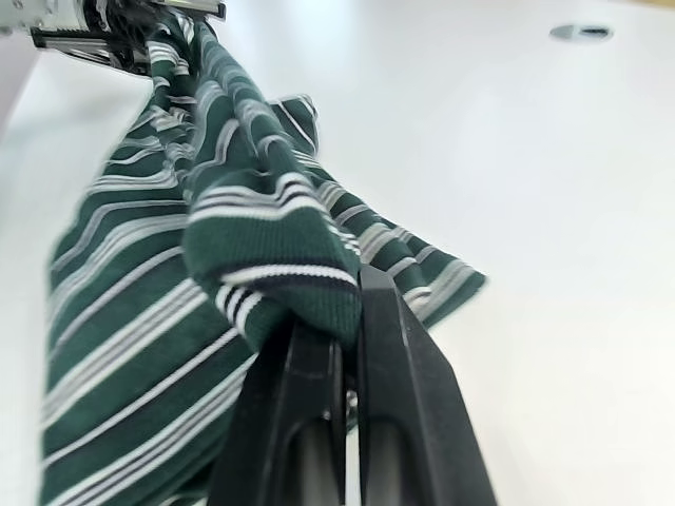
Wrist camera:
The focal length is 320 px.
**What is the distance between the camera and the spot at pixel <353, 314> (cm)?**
That's 6.4 cm.

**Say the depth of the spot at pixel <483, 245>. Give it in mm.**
Maybe 181 mm.

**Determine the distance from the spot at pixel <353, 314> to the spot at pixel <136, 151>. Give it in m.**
Roughly 0.250 m in a straight line.

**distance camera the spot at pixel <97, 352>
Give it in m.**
0.150 m.

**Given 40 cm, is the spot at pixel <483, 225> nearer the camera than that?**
yes

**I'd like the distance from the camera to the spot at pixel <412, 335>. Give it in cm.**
Its depth is about 6.2 cm.

